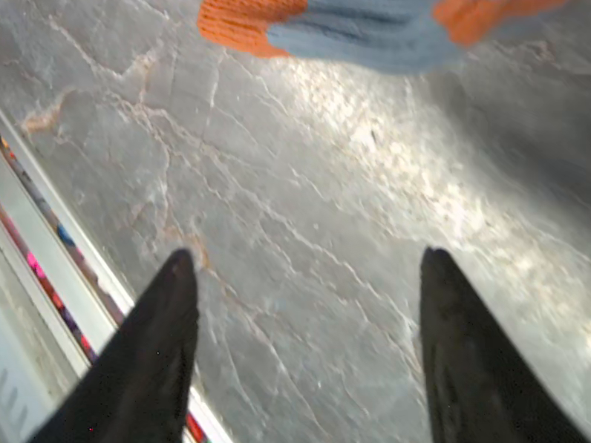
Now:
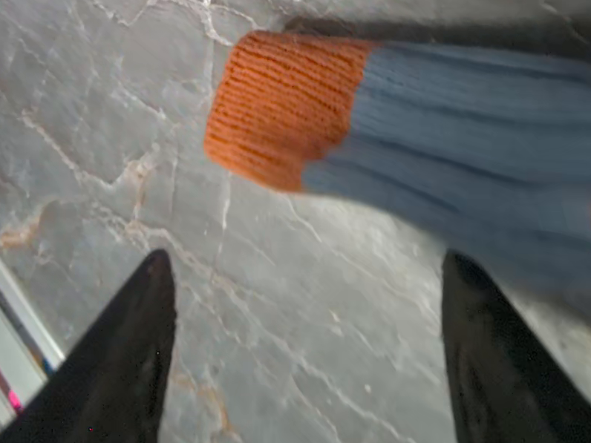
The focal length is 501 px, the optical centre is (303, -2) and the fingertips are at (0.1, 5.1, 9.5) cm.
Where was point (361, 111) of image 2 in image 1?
out of view
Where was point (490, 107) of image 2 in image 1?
out of view
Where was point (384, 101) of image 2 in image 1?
out of view
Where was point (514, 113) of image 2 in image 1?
out of view
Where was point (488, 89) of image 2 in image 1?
out of view
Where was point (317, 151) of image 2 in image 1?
[280, 17]
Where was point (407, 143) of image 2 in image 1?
[345, 9]
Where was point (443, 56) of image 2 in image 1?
out of view
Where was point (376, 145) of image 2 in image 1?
[323, 12]
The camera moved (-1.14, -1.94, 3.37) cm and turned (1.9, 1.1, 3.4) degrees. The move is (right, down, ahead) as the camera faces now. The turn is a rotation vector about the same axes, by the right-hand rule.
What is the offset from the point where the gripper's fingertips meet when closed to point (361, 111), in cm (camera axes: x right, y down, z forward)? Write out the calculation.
Same point in image 1: out of view, so can't triangulate
Estimated depth ≈ 11.9 cm
Right of the camera ≈ 1.4 cm
Down from the camera ≈ 2.5 cm
From the fingertips = (right, down, depth) − fingertips = (1.4, 2.5, 11.9) − (0.1, 5.1, 9.5) = (1.3, -2.6, 2.4) cm
Between the fingers? no
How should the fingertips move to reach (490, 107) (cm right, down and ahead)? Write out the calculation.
Same point in image 1: out of view, so can't triangulate
Estimated depth ≈ 10.8 cm
Right of the camera ≈ 4.0 cm
Down from the camera ≈ 2.2 cm
From the fingertips = (right, down, depth) − fingertips = (4.0, 2.2, 10.8) − (0.1, 5.1, 9.5) = (3.9, -2.9, 1.3) cm
Between the fingers? no
